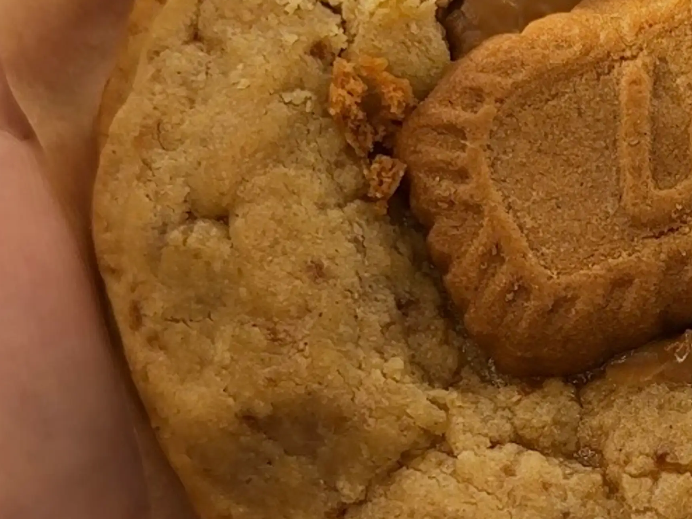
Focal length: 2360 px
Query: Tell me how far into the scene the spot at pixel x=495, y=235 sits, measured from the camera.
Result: 196mm
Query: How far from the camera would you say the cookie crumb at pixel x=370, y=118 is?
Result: 201mm
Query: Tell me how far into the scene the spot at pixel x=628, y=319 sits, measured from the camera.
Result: 196mm
